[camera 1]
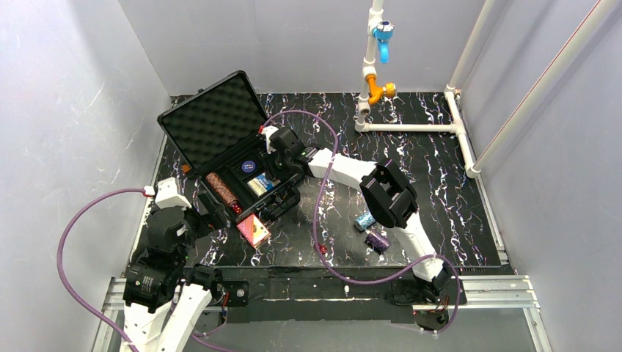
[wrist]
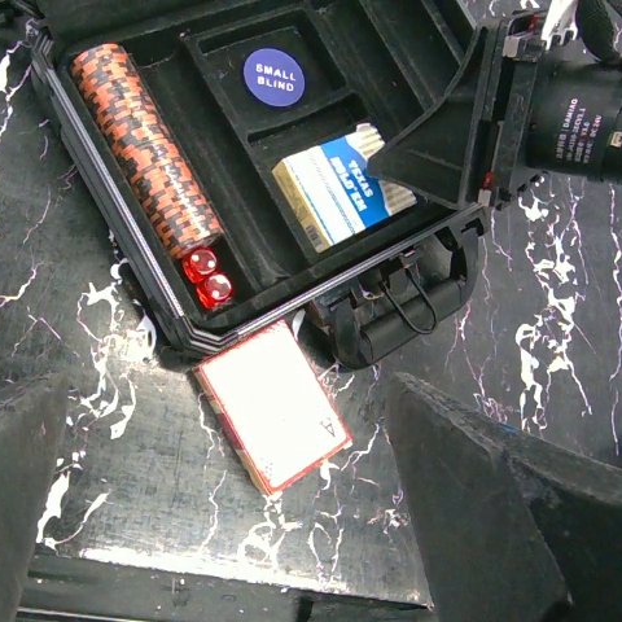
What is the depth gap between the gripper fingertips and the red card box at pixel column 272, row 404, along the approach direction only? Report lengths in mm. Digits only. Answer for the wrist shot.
99
